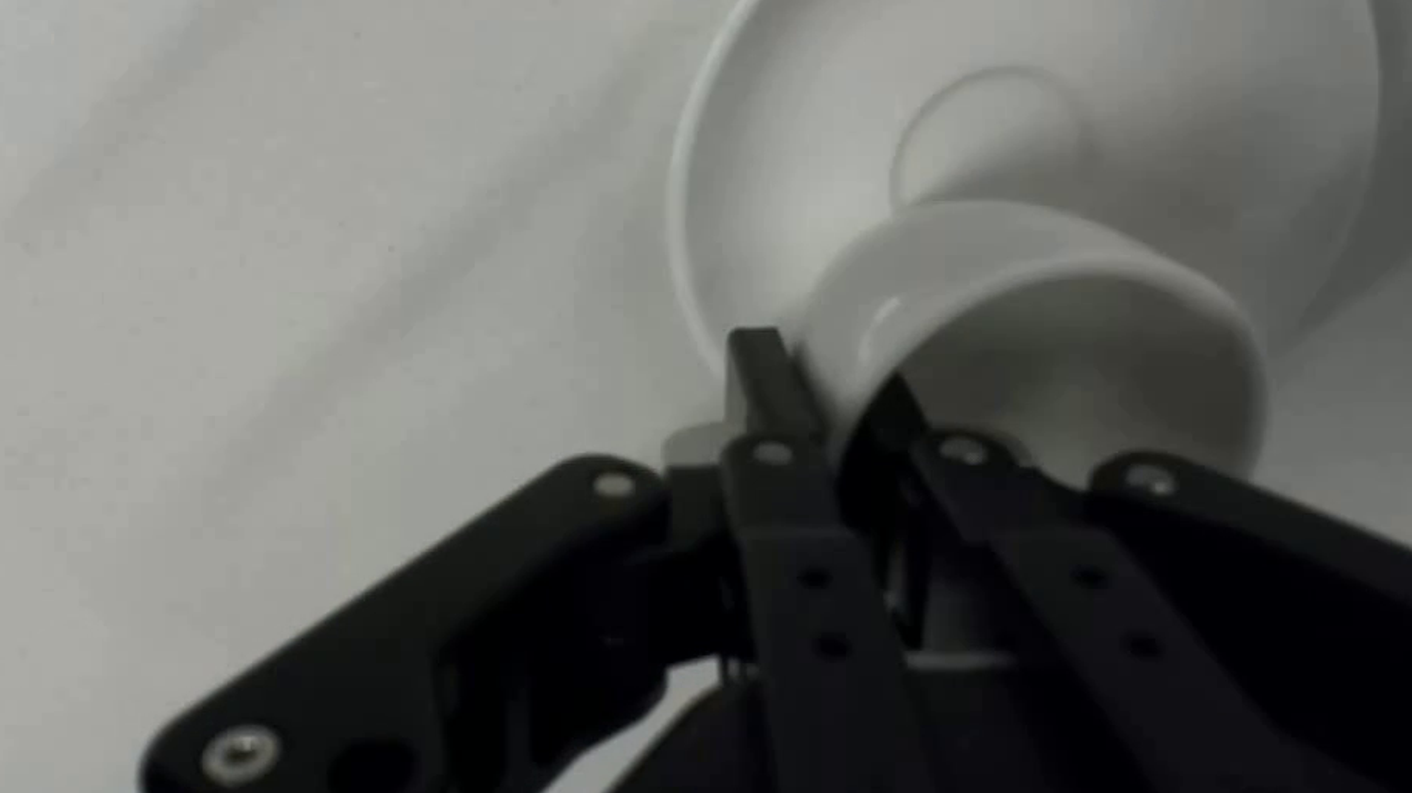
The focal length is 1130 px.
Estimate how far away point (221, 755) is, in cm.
8.4
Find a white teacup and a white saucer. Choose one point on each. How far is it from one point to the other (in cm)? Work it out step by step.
White teacup: at (1069, 345), depth ≈ 18.2 cm
White saucer: at (1055, 28), depth ≈ 19.1 cm
Gap across the image ≈ 5.3 cm
Depth gap = 19.1 - 18.2 = 0.9 cm
Distance = sqrt(gap across the image^2 + depth gap^2) = sqrt(5.3^2 + 0.9^2) = 5.4 cm
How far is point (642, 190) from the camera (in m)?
0.203
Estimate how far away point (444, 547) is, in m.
0.110
